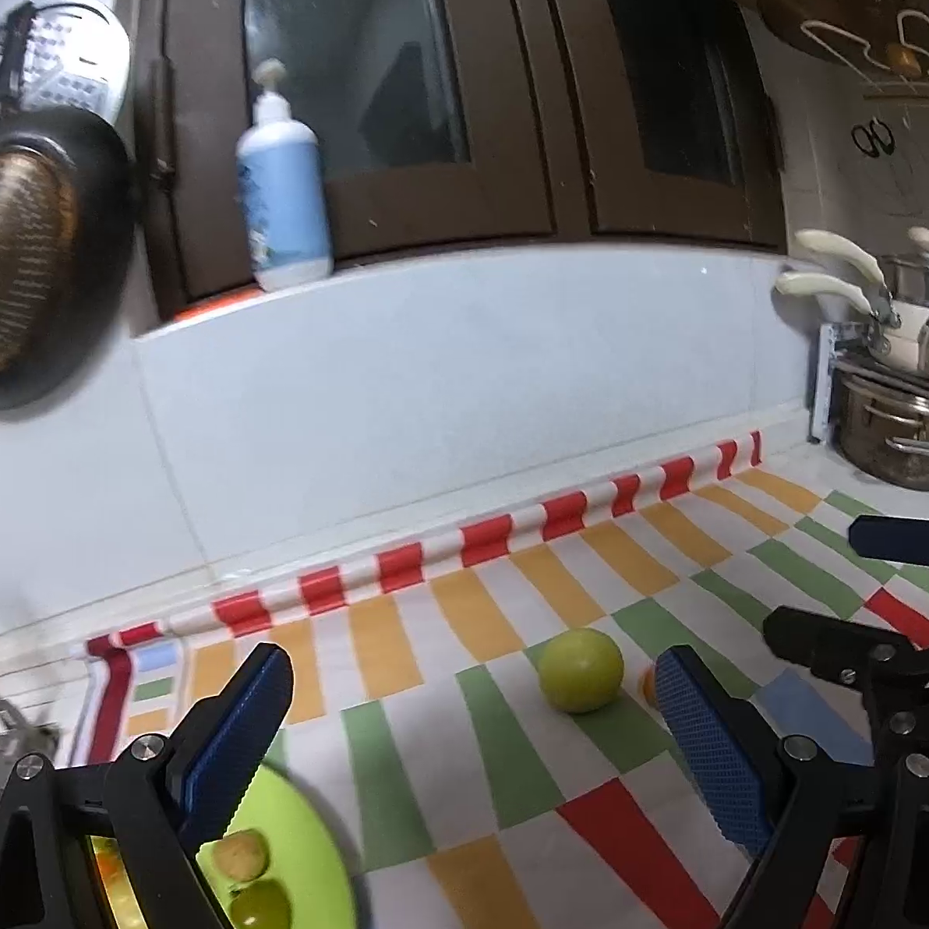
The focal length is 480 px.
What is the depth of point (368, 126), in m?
0.309
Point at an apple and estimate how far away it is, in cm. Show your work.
Position in the image: (581, 671)
Endpoints: (539, 684), (623, 656)
Apparent size = sqrt((623 - 539)**2 + (684 - 656)**2) = 89 px
Actual size ~ 5.0 cm
Distance = focal length * actual size / apparent size = 480 * 5.0 / 89 = 27.0 cm
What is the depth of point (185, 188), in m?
0.270
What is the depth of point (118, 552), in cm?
31.0
